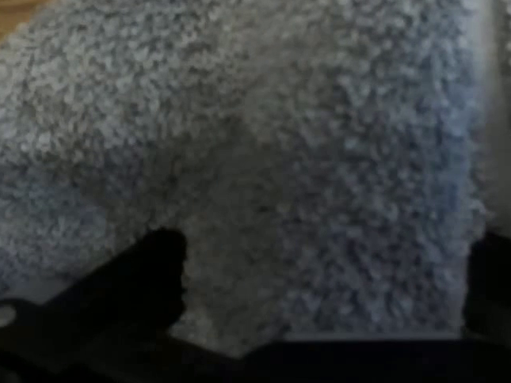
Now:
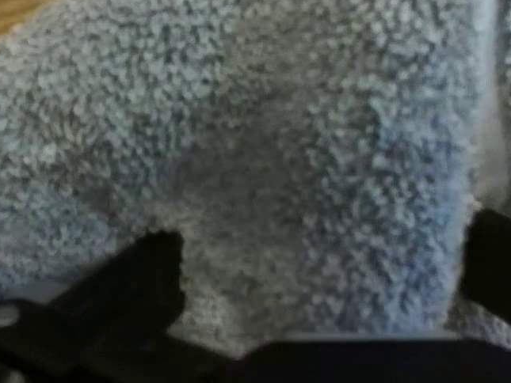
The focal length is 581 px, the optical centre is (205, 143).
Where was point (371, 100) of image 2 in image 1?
moved
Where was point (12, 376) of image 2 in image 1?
on the gripper
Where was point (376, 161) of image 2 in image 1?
moved
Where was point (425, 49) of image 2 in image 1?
moved
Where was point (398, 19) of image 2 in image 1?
moved
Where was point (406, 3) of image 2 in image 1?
moved
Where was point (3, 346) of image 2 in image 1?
on the gripper
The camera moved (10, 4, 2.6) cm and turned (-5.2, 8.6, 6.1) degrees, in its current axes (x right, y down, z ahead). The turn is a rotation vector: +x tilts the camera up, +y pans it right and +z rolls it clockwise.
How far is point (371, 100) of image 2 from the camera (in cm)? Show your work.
Same point in image 1: it moved, so can't triangulate
Depth by eye ≈ 11.7 cm
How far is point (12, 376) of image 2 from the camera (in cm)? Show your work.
Same point in image 1: it moves with the camera, so can't triangulate
Depth by eye ≈ 9.1 cm
